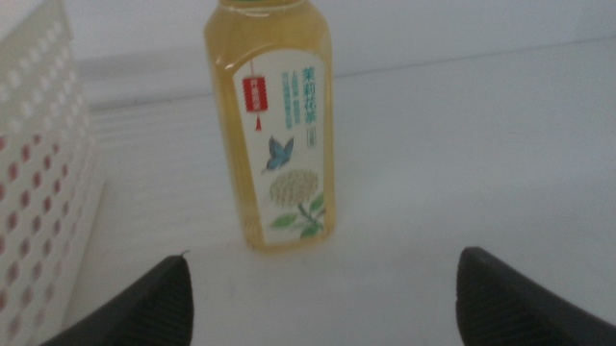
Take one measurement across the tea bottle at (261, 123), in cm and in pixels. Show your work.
Physical size ≈ 5.6 cm
Edge pixels: (222, 131), (332, 111)
Apparent size = √((332 - 222)² + (131 - 111)²) = 112 px
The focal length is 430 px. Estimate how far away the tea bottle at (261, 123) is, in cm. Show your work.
Distance from the camera = focal length · physical size / apparent size = 430 · 5.6 / 112 = 21.5 cm
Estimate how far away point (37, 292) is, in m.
0.226
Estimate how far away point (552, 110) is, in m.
0.399
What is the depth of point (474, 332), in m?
0.108
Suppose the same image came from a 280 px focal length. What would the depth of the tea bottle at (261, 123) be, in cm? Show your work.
Distance from the camera = focal length · physical size / apparent size = 280 · 5.6 / 112 = 14.0 cm
